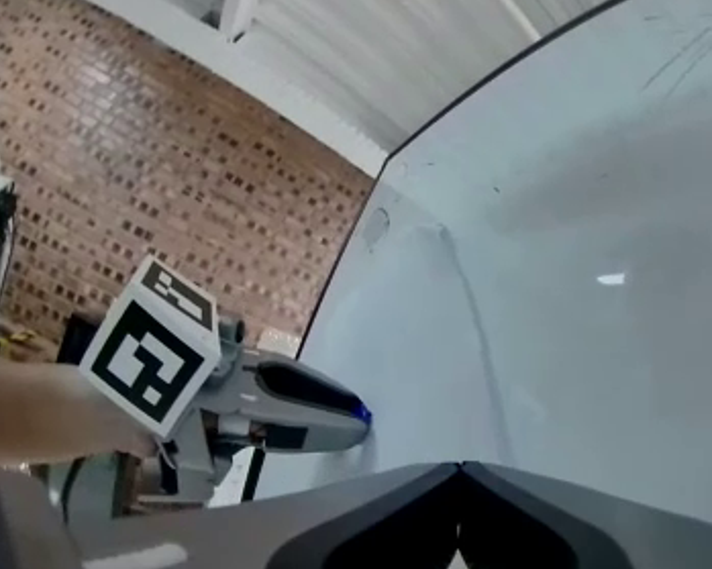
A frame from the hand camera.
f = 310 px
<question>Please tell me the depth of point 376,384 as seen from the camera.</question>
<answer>26.3 centimeters</answer>
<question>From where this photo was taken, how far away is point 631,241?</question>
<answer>10.5 centimeters</answer>
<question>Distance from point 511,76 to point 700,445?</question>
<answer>42.3 centimeters</answer>
